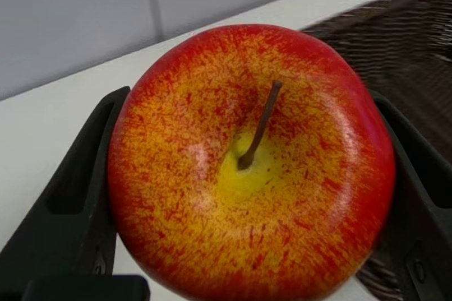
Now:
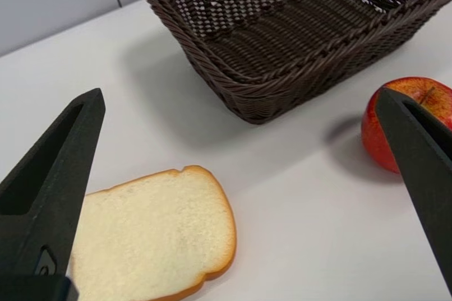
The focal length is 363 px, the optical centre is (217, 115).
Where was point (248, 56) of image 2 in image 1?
hidden
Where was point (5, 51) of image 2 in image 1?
[10, 92]
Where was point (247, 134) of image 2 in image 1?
hidden
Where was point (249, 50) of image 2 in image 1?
hidden
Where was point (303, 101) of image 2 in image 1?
hidden
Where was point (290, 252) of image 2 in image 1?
out of view
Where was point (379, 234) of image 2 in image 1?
out of view
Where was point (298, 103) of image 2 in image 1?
hidden
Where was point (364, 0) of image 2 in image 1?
out of view
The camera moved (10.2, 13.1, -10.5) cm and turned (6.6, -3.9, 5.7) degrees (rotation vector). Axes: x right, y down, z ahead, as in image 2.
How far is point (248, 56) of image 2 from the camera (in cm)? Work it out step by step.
In image 1: hidden, so can't triangulate
Depth ≈ 42.6 cm
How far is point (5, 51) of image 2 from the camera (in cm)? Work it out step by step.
In image 1: (10, 92)
Lens distortion: small
Corrected for the turn = (10, 92) rotated by (-6.6, 3.9, -5.7) degrees = (42, 153)
Parallax in y = 153 − 51 = 102 px
Pixels from centre = 153 − 115 = 38 px
Depth = (focal length × move down − pixels from centre × move ahead) ÷ parallax = (363 × 13.1 − 38 × (-10.5)) ÷ 102 = (4755.3 − (-399)) ÷ 102 = 5154.3 ÷ 102 = 50.5 cm
